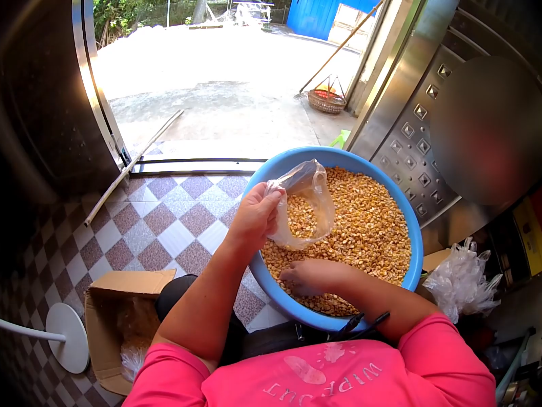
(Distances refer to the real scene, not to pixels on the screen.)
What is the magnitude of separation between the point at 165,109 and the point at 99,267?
1.613 meters

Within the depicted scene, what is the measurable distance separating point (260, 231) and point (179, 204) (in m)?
0.759

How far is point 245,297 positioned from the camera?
76.8cm

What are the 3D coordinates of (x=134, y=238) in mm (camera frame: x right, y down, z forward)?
(-636, 158, 806)

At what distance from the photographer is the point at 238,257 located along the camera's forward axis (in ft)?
1.016

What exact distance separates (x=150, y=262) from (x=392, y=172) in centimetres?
112.5

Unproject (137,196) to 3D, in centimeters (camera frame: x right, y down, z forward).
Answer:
(-69.6, -3.9, 92.5)

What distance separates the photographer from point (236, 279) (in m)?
0.320

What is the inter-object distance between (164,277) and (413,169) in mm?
980

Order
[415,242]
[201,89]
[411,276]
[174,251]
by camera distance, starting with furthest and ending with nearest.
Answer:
1. [201,89]
2. [174,251]
3. [415,242]
4. [411,276]

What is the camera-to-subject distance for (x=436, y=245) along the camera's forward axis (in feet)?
2.290

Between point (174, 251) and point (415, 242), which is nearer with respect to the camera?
point (415, 242)

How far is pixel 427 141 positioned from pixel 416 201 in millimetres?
260

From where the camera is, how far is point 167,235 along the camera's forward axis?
85.5 centimetres

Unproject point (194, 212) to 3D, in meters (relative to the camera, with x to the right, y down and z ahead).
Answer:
(-0.362, 0.040, 0.934)

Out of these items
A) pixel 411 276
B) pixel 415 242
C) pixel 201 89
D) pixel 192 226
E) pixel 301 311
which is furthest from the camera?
pixel 201 89

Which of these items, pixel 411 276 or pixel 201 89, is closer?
pixel 411 276

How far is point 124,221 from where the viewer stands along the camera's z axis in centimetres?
84.0

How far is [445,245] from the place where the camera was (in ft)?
2.063

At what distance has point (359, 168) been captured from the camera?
548 millimetres

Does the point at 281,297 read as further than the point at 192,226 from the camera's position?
No

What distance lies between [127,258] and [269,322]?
68.1 cm

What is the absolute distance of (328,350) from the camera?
230 millimetres
